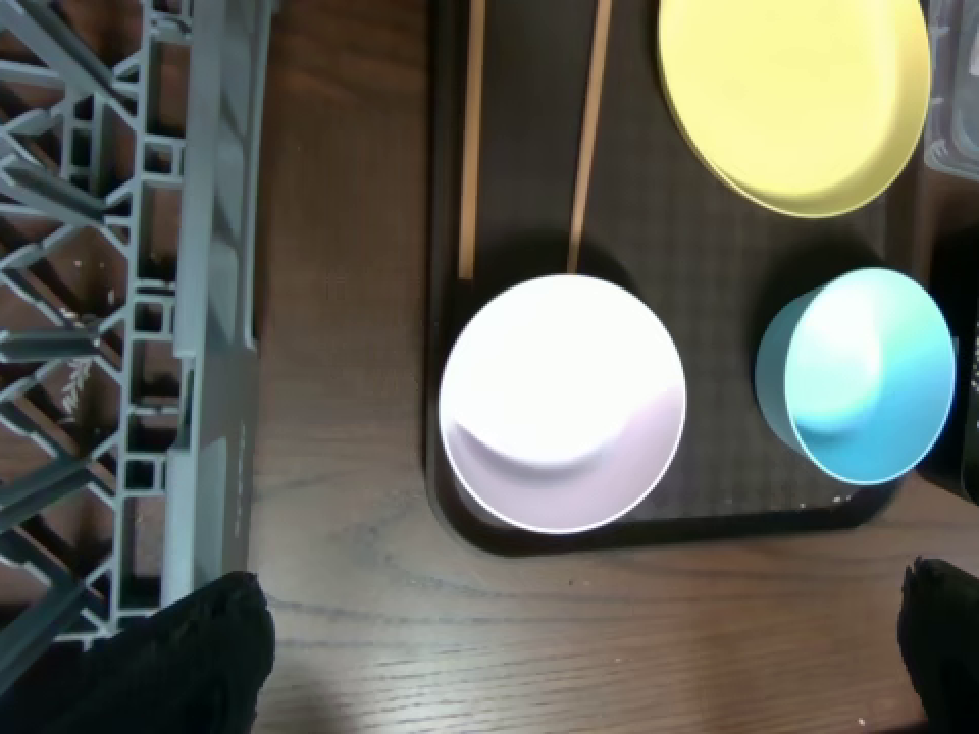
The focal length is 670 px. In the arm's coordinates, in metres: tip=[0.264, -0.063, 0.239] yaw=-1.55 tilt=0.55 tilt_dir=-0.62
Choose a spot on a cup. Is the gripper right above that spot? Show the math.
Cup: at (857, 347)
Where the gripper would land: (397, 423)
Gap right in the image ≈ 0.270 m
Gap up in the image ≈ 0.041 m
Image right, in the arm's axes = (cos(yaw), sin(yaw)) = (cos(-1.55), sin(-1.55)) = (0.021, -1.000)
Image up, in the arm's axes = (-sin(yaw), cos(yaw)) = (1.000, 0.021)
Move = gap right × image right + gap up × image up = 0.270 × (0.021, -1.000) + 0.041 × (1.000, 0.021) = (0.047, -0.269) m
New position = tip + move = (0.264, -0.063) + (0.047, -0.269) = (0.311, -0.332) m
Distance to move = √(0.047² + (-0.269)²) = 0.273 m
Lined up (within 0.02 m)? 0.273 ≥ 0.02, so no
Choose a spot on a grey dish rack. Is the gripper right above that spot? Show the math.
Grey dish rack: at (86, 380)
Where the gripper would land: (397, 423)
Gap right in the image ≈ -0.132 m
Gap up in the image ≈ 0.022 m
Image right, in the arm's axes = (cos(yaw), sin(yaw)) = (cos(-1.55), sin(-1.55)) = (0.021, -1.000)
Image up, in the arm's axes = (-sin(yaw), cos(yaw)) = (1.000, 0.021)
Move = gap right × image right + gap up × image up = -0.132 × (0.021, -1.000) + 0.022 × (1.000, 0.021) = (0.019, 0.132) m
New position = tip + move = (0.264, -0.063) + (0.019, 0.132) = (0.283, 0.069) m
Distance to move = √(0.019² + 0.132²) = 0.133 m
Lined up (within 0.02 m)? 0.133 ≥ 0.02, so no
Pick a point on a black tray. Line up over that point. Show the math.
Black tray: at (716, 257)
Where the gripper would land: (397, 423)
Gap right in the image ≈ 0.176 m
Gap up in the image ≈ 0.091 m
Image right, in the arm's axes = (cos(yaw), sin(yaw)) = (cos(-1.55), sin(-1.55)) = (0.021, -1.000)
Image up, in the arm's axes = (-sin(yaw), cos(yaw)) = (1.000, 0.021)
Move = gap right × image right + gap up × image up = 0.176 × (0.021, -1.000) + 0.091 × (1.000, 0.021) = (0.095, -0.174) m
New position = tip + move = (0.264, -0.063) + (0.095, -0.174) = (0.359, -0.237) m
Distance to move = √(0.095² + (-0.174)²) = 0.198 m
Lined up already (within 0.02 m)? 0.198 ≥ 0.02, so no
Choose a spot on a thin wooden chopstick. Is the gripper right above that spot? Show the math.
Thin wooden chopstick: at (594, 74)
Where the gripper would land: (397, 423)
Gap right in the image ≈ 0.098 m
Gap up in the image ≈ 0.184 m
Image right, in the arm's axes = (cos(yaw), sin(yaw)) = (cos(-1.55), sin(-1.55)) = (0.021, -1.000)
Image up, in the arm's axes = (-sin(yaw), cos(yaw)) = (1.000, 0.021)
Move = gap right × image right + gap up × image up = 0.098 × (0.021, -1.000) + 0.184 × (1.000, 0.021) = (0.186, -0.094) m
New position = tip + move = (0.264, -0.063) + (0.186, -0.094) = (0.450, -0.157) m
Distance to move = √(0.186² + (-0.094)²) = 0.208 m
Lined up (within 0.02 m)? 0.208 ≥ 0.02, so no
